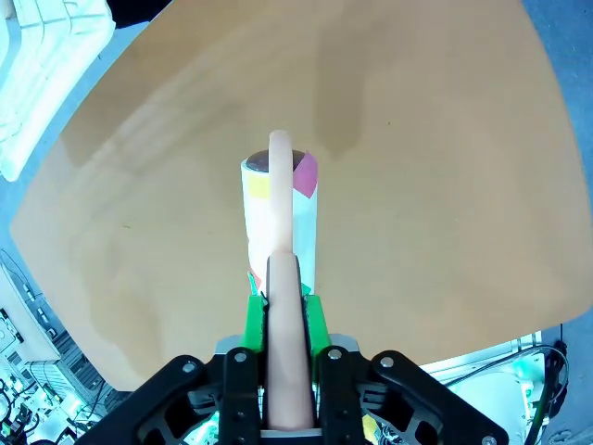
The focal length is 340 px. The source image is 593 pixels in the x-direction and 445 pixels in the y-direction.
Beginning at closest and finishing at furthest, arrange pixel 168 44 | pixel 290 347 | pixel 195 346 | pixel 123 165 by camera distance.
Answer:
1. pixel 290 347
2. pixel 168 44
3. pixel 123 165
4. pixel 195 346

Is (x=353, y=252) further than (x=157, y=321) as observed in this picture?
No

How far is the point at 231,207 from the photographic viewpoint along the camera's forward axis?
1.410 feet

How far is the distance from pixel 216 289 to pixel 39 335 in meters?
1.546

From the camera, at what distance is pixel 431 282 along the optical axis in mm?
380

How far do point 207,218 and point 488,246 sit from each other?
0.359m

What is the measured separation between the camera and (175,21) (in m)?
0.338

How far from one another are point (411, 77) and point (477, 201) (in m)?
0.147

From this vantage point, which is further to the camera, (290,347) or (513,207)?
(513,207)

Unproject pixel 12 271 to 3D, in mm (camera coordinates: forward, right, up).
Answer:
(2432, -2785, -406)

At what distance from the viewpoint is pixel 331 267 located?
41.5 centimetres

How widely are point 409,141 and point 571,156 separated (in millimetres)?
184

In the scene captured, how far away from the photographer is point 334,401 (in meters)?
0.087

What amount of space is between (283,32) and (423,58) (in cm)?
14.8

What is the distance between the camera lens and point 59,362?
4.500 feet

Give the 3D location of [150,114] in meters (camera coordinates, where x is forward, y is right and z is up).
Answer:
(0.411, -0.199, 0.157)

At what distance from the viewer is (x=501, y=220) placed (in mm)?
322

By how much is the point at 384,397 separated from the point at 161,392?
0.071 meters

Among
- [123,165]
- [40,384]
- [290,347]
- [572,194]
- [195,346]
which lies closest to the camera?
[290,347]

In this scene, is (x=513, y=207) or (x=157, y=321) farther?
(x=157, y=321)

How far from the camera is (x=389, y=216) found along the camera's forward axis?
365mm

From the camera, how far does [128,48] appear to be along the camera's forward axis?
0.375 metres

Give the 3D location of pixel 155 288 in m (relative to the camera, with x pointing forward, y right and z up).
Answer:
(0.552, -0.249, -0.104)
